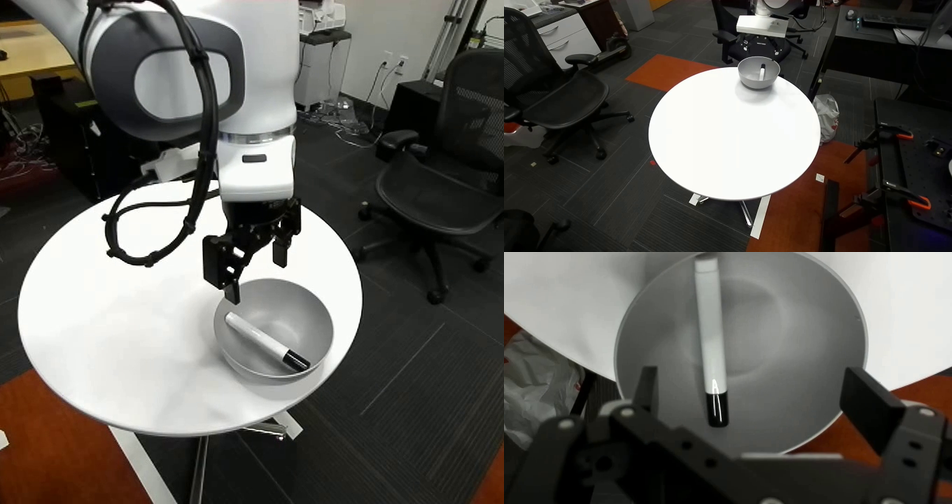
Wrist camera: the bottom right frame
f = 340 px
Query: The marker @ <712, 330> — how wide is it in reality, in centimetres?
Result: 1.8cm, roughly.
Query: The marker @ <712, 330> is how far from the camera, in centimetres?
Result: That's 25.5cm.
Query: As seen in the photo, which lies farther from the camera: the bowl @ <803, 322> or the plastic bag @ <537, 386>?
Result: The plastic bag, by depth.
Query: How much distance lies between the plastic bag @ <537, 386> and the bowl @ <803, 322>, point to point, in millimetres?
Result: roughly 823mm
